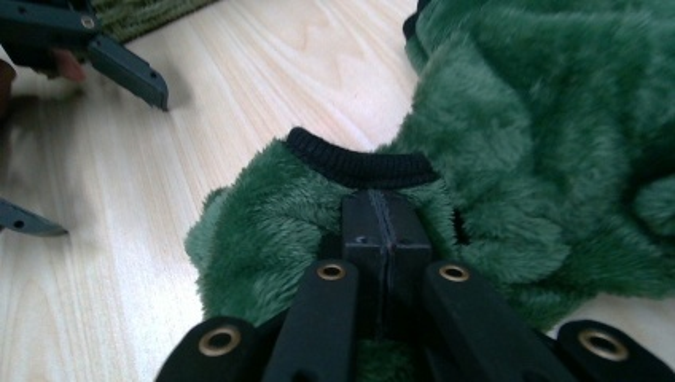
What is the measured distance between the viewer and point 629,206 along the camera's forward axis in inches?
3.65

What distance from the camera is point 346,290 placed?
0.062m

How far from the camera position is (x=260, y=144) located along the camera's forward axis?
170 mm

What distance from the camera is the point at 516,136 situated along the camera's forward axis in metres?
0.104

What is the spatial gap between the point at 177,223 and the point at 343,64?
0.385 ft

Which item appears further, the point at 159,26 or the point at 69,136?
the point at 159,26

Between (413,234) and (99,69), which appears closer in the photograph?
(413,234)

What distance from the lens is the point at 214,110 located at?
18.9cm

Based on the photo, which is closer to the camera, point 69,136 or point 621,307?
point 621,307

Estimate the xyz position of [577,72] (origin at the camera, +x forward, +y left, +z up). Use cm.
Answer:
(9.7, -6.8, 3.3)

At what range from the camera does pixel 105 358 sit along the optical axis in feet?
0.428

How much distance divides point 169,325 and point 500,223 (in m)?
0.123

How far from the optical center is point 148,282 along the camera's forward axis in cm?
14.3

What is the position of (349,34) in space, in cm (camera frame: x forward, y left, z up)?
(20.0, -0.7, 9.1)

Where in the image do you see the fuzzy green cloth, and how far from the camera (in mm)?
(511, 159), 103 mm

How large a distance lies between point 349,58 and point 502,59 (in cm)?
9.6

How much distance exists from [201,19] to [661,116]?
9.95 inches

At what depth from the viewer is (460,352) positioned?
51 mm
